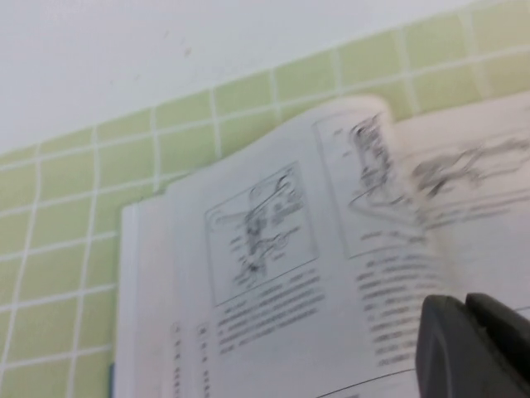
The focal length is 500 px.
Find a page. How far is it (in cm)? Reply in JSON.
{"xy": [308, 264], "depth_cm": 28.9}
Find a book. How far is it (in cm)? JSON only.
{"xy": [280, 269], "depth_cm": 29.8}
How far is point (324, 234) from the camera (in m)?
0.29
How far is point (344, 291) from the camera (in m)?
0.27
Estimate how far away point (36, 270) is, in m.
0.37
